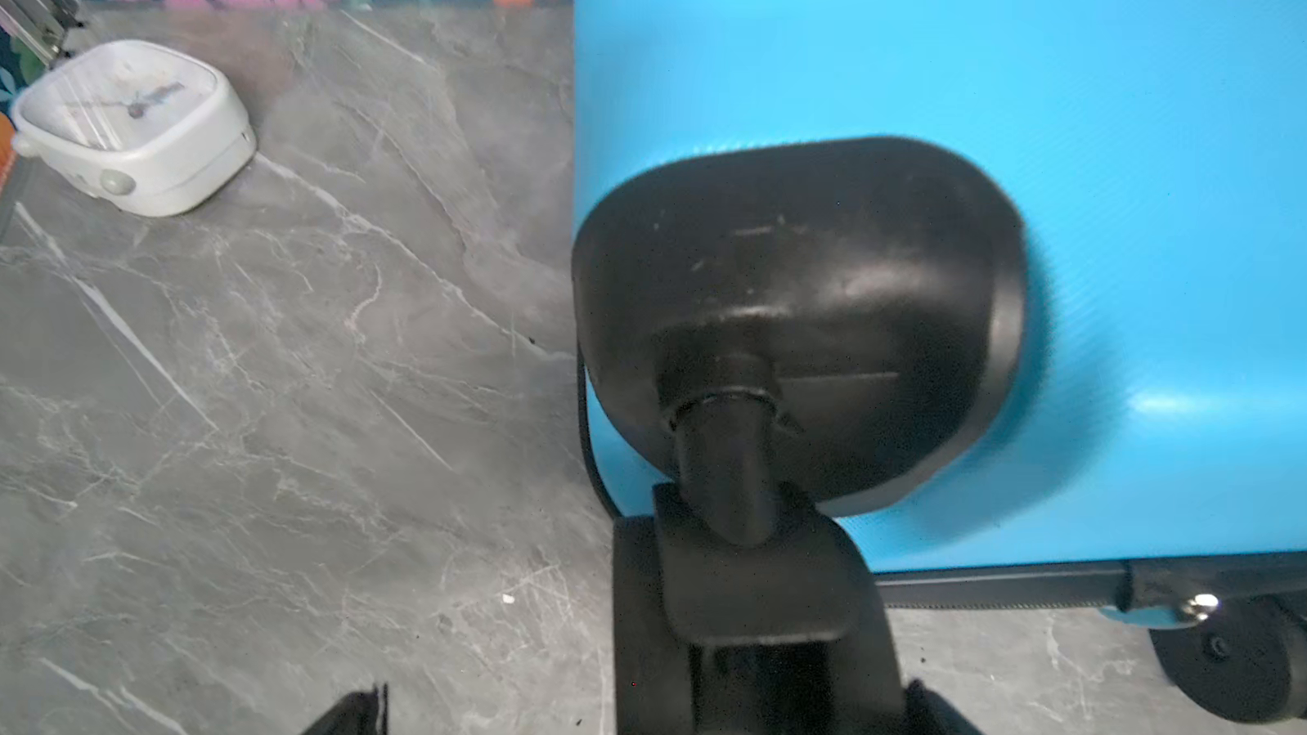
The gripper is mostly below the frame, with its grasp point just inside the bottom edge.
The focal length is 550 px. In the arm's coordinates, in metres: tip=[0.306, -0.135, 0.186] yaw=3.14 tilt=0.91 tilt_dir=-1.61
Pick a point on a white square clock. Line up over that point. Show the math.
White square clock: pixel (134, 128)
Going straight down, the gripper lands at: (645, 726)
Error right in the image ~ -0.278 m
Error up in the image ~ 0.275 m
Image right, in the arm's axes = (cos(yaw), sin(yaw)) = (cos(3.14), sin(3.14)) = (-1.000, 0.002)
Image up, in the arm's axes = (-sin(yaw), cos(yaw)) = (-0.002, -1.000)
Move = error right * image right + error up * image up = -0.278 * (-1.000, 0.002) + 0.275 * (-0.002, -1.000) = (0.277, -0.276) m
New position = tip + move = (0.306, -0.135) + (0.277, -0.276) = (0.583, -0.411) m
Length of the move = sqrt(0.277**2 + (-0.276)**2) = 0.391 m
Already lined up (within 0.02 m)? 0.391 >= 0.02, so no
